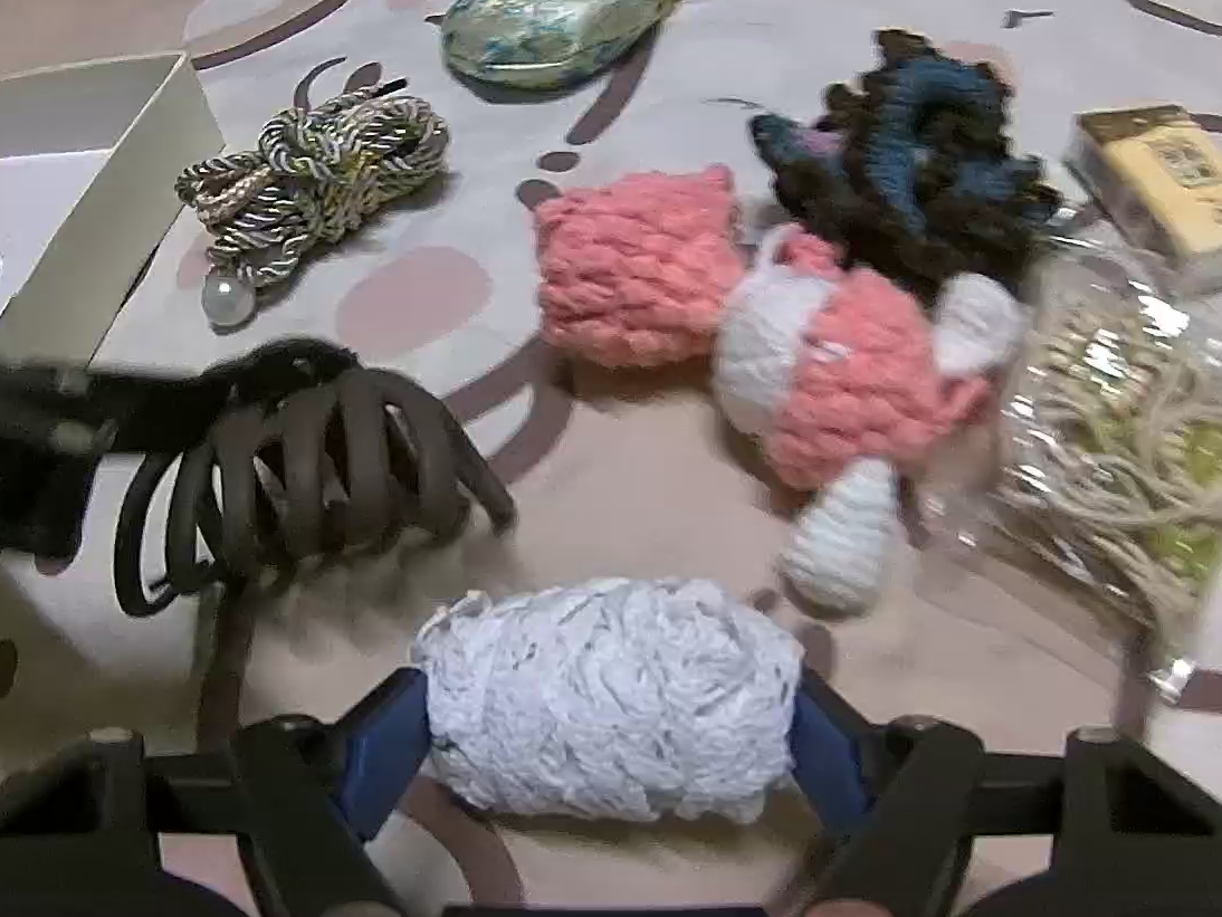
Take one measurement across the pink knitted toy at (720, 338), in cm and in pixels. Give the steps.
True span ≈ 10.5 cm
Opposite edges: (540, 237), (925, 454)
Span in pixels = √((925 - 540)² + (454 - 237)²) = 442 px
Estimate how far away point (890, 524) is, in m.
0.18
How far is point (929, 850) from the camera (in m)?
0.07
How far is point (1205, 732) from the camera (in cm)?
16.1
